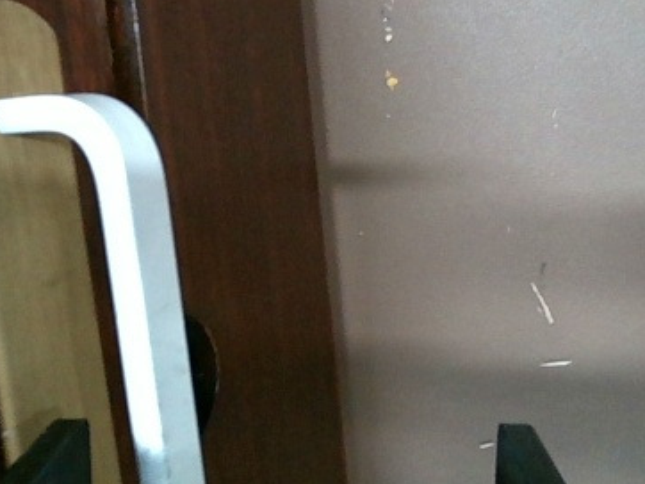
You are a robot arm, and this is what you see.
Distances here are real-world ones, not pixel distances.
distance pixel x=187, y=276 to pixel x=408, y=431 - 0.143 meters
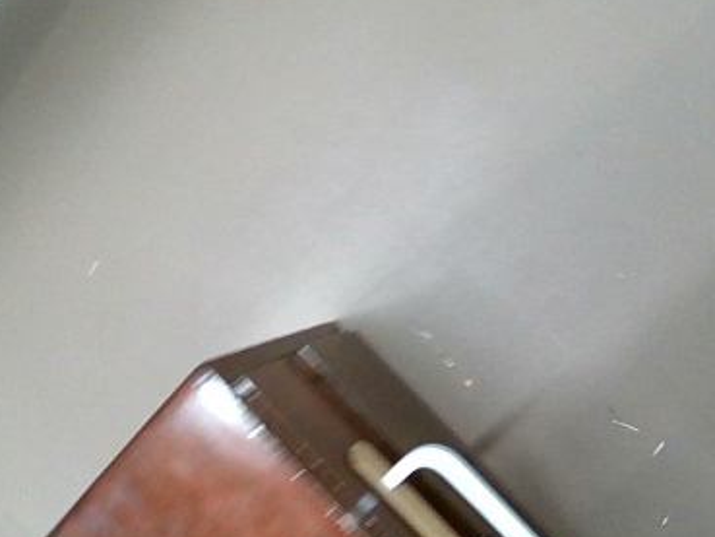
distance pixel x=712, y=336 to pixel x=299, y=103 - 0.303 meters
